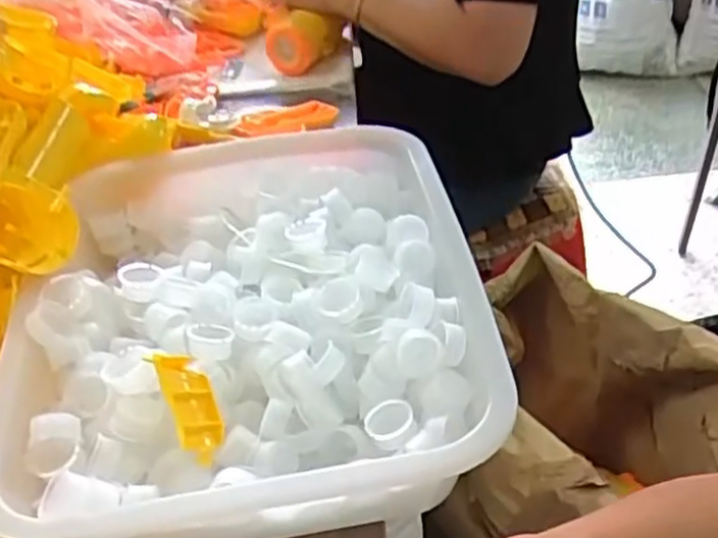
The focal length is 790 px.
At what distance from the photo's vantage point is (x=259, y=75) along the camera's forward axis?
983mm

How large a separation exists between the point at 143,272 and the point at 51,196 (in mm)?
80

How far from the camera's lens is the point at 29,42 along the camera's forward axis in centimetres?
76.1

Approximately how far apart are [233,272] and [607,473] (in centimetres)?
54.8

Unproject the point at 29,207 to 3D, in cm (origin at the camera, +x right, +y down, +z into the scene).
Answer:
(-22.6, -3.8, 59.4)

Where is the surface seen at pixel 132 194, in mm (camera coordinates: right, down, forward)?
(-176, -54, 668)

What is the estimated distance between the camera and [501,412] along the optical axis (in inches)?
16.36

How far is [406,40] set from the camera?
94.3 cm

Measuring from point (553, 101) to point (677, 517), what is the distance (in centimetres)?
105.6

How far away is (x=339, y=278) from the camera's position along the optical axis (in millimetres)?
546

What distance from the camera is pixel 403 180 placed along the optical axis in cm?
65.2

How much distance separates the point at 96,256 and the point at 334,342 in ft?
0.818

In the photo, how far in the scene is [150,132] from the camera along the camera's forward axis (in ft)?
2.299

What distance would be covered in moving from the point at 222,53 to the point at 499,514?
2.252 ft

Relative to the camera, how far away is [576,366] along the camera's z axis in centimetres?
89.3

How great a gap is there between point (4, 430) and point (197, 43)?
2.358 ft

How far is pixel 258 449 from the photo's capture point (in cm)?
47.1

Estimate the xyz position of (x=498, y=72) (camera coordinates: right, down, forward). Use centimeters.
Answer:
(16.3, -21.6, 93.0)
